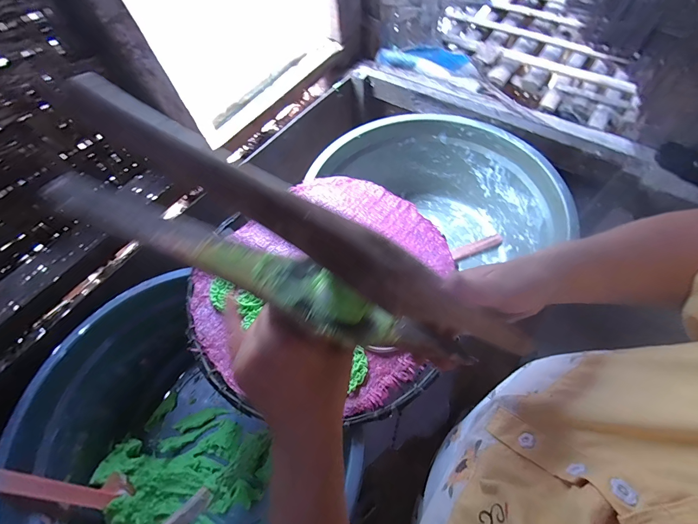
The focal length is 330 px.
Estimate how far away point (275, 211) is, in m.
0.177
